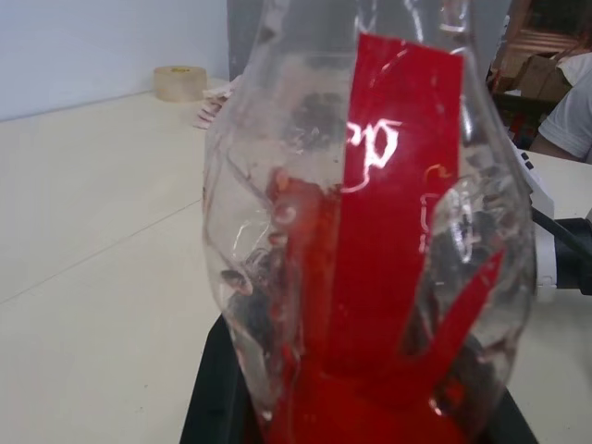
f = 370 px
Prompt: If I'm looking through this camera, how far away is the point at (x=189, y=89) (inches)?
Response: 27.1 in

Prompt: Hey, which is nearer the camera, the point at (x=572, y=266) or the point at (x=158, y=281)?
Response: the point at (x=572, y=266)

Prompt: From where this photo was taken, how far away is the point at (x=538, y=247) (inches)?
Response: 9.3 in

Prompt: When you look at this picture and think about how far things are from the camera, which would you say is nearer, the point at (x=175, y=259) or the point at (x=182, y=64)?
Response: the point at (x=175, y=259)

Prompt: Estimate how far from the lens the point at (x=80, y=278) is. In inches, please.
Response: 11.0 in

